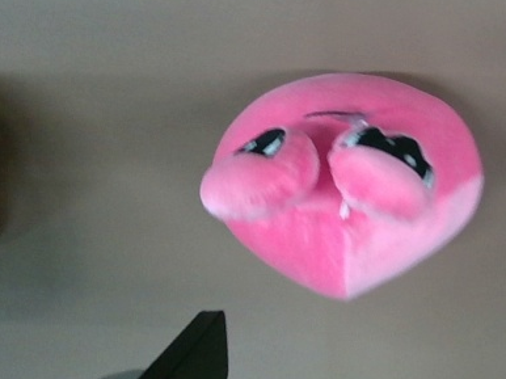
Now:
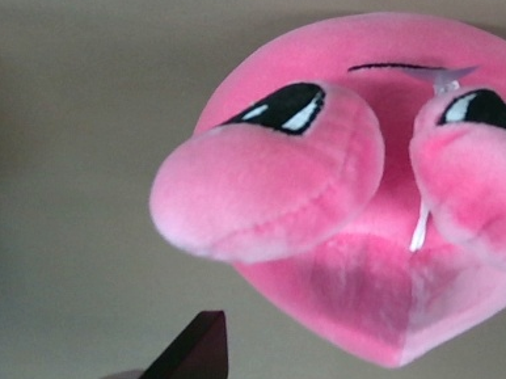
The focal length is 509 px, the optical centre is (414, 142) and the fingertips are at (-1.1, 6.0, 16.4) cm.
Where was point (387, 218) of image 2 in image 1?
[328, 200]
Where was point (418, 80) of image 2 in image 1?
[341, 122]
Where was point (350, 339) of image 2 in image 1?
[317, 281]
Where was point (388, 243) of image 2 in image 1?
[330, 215]
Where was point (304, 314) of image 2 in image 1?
[287, 266]
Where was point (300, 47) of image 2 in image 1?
[276, 103]
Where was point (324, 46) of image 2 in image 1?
[290, 102]
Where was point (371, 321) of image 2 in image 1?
[325, 265]
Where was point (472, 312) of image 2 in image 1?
[392, 259]
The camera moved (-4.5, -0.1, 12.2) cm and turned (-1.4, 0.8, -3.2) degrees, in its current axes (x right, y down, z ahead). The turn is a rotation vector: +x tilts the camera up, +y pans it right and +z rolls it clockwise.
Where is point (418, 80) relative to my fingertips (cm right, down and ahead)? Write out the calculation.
In image 1: (341, 122)
Lens distortion: small
Corrected for the turn = (341, 122) rotated by (1.4, -0.8, 3.2) degrees = (335, 105)
Disparity in x = 335 − 418 = -83 px
Pixels from centre = 335 − 414 = -79 px
Depth = (focal length × move right − pixels from centre × move ahead) ÷ disparity = (509 × (-4.5) − (-79) × 12.2) ÷ (-83) = (-2290.5 − (-963.8)) ÷ (-83) = -1326.7 ÷ (-83) = 16.0 cm
Right of the camera = (x − centre x) × depth ÷ focal length = (418 − 414) × 16.0 ÷ 509 = 0.1 cm
Down from the camera = (y − centre y) × depth ÷ focal length = (80 − 142) × 16.0 ÷ 509 = -1.9 cm
From the fingertips = (right, down, depth) − fingertips = (0.1, -1.9, 16.0) − (-1.1, 6.0, 16.4) = (1.2, -7.9, -0.4) cm
Between the fingers? no
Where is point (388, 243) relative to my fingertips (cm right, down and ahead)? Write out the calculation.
In image 1: (330, 215)
Lens distortion: small
Corrected for the turn = (330, 215) rotated by (1.4, -0.8, 3.2) degrees = (319, 198)
Disparity in x = 319 − 388 = -69 px
Pixels from centre = 319 − 414 = -95 px
Depth = (focal length × move right − pixels from centre × move ahead) ÷ disparity = (509 × (-4.5) − (-95) × 12.2) ÷ (-69) = (-2290.5 − (-1159)) ÷ (-69) = -1131.5 ÷ (-69) = 16.4 cm
Right of the camera = (x − centre x) × depth ÷ focal length = (388 − 414) × 16.4 ÷ 509 = -0.8 cm
Down from the camera = (y − centre y) × depth ÷ focal length = (243 − 142) × 16.4 ÷ 509 = 3.3 cm
From the fingertips = (right, down, depth) − fingertips = (-0.8, 3.3, 16.4) − (-1.1, 6.0, 16.4) = (0.3, -2.7, 0.0) cm
Between the fingers? no
